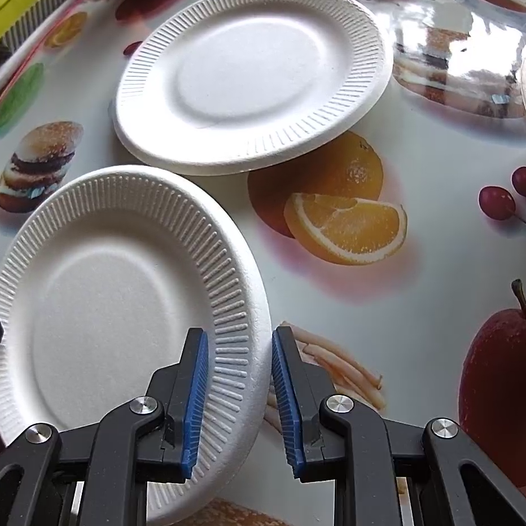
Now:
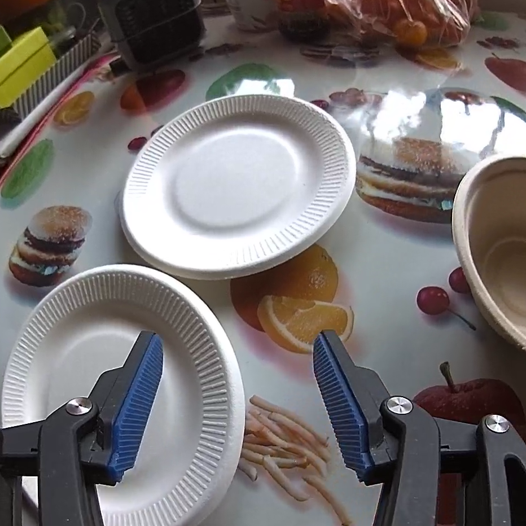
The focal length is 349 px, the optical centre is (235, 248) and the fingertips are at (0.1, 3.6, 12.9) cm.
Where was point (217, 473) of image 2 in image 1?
[235, 429]
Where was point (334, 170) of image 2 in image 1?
[367, 51]
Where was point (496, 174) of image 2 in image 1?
out of view
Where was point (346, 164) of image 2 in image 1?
[380, 45]
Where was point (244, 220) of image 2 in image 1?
[261, 108]
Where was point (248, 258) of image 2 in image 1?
[270, 146]
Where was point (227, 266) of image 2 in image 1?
[243, 156]
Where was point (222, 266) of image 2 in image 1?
[238, 157]
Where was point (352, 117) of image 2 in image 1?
[379, 9]
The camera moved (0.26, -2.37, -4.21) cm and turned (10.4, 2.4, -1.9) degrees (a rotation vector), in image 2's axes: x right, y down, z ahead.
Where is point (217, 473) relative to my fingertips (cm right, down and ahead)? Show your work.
Match in image 1: (235, 429)
Lens distortion: too large to triangulate
Depth by eye ≈ 13.7 cm
Right of the camera ≈ -0.8 cm
Down from the camera ≈ 10.4 cm
Offset = (right, down, depth) - fingertips = (-0.8, 10.4, 13.7) - (0.1, 3.6, 12.9) = (-0.9, 6.8, 0.8) cm
Would the fingertips close on that exact spot? no
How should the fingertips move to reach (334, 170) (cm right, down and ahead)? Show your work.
Match in image 1: (367, 51)
Lens distortion: too large to triangulate
Depth by eye ≈ 22.4 cm
Right of the camera ≈ 6.7 cm
Down from the camera ≈ -5.2 cm
Offset = (right, down, depth) - fingertips = (6.7, -5.2, 22.4) - (0.1, 3.6, 12.9) = (6.6, -8.8, 9.5) cm
Would the fingertips close on that exact spot? no
